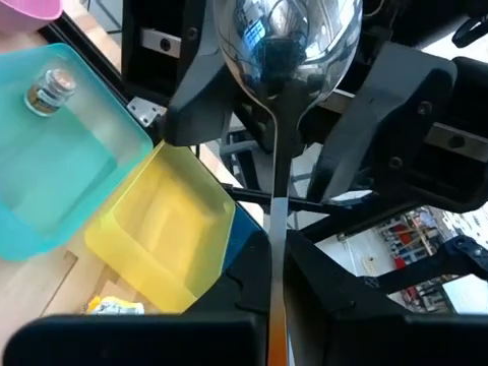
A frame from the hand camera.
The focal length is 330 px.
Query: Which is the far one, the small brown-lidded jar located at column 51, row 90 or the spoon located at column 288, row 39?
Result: the small brown-lidded jar
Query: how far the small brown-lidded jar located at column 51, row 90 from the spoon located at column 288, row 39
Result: 416 millimeters
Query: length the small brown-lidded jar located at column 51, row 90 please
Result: 67 millimeters
